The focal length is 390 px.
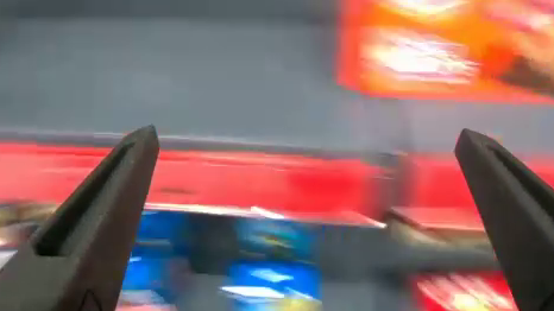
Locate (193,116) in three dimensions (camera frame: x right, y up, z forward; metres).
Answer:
(-0.053, 0.025, 0.244)

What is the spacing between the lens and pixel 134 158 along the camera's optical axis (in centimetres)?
10.4

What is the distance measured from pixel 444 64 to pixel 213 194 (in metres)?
0.164

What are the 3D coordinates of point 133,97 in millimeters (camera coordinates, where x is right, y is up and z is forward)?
(-95, 38, 256)

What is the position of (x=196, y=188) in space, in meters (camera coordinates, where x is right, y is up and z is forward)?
(-0.050, -0.020, 0.239)

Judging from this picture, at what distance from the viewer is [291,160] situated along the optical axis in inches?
8.92

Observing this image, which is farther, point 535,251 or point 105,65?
point 105,65

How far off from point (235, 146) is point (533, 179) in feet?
0.535

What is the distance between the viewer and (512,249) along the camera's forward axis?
0.092 metres

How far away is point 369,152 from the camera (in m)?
0.222

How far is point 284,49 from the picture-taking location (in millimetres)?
286

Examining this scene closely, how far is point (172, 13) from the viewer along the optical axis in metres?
0.318

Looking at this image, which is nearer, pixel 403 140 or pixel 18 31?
pixel 403 140

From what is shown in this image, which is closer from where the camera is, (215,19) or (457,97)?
(457,97)

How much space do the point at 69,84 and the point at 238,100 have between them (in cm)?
12.0

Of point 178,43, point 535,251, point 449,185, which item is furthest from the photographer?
point 178,43

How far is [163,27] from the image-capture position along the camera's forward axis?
306 millimetres

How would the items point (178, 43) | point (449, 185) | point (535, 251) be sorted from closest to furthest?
point (535, 251), point (449, 185), point (178, 43)

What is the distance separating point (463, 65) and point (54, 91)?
0.884 ft

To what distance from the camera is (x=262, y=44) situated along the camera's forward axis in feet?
0.950

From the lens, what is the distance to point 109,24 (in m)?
0.311

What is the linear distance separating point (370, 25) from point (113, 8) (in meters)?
0.224

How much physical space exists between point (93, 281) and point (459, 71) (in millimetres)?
234
